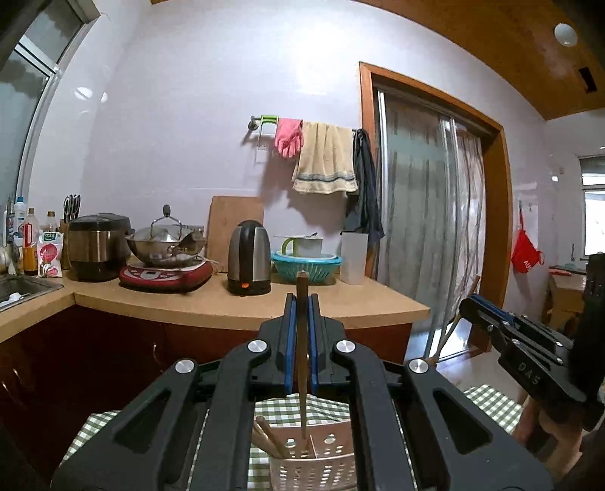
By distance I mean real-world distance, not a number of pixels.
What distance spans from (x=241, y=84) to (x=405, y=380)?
1368 millimetres

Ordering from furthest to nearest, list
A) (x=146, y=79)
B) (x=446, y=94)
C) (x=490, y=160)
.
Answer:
(x=490, y=160), (x=446, y=94), (x=146, y=79)

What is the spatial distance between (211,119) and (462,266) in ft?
6.902

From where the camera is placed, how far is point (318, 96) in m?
1.086

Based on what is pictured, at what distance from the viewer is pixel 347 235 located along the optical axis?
0.948 metres

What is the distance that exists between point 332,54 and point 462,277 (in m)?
1.972

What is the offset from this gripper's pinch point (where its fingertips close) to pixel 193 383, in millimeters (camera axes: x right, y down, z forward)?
(-33, 8, -74)

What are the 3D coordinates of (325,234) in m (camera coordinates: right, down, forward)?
(0.113, -0.047, 1.141)

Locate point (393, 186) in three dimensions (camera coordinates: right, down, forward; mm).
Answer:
(622, -391, 1477)

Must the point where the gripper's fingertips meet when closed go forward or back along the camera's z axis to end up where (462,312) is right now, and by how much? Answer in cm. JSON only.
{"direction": "forward", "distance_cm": 2.9}

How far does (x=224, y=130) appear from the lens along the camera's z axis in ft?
3.367

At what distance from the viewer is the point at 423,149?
1.491 meters

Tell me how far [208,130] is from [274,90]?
405 mm

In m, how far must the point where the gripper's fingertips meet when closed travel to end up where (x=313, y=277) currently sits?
0.749

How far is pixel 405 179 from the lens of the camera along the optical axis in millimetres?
1489

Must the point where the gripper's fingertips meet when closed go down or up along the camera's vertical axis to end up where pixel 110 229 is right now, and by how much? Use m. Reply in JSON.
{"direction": "up", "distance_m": 0.087}

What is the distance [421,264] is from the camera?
155.1cm

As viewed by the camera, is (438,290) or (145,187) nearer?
(145,187)

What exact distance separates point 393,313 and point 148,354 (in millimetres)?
704

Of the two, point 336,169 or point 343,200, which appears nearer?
point 336,169

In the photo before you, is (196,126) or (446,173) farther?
(446,173)

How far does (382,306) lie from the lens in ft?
2.152

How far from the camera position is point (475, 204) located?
1628 mm

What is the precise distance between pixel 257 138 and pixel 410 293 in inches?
56.41

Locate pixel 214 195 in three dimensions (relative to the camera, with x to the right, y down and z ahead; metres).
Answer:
(-0.417, -0.233, 1.041)

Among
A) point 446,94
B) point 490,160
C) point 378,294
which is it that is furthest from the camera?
point 490,160

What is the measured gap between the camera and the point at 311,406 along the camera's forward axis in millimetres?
466
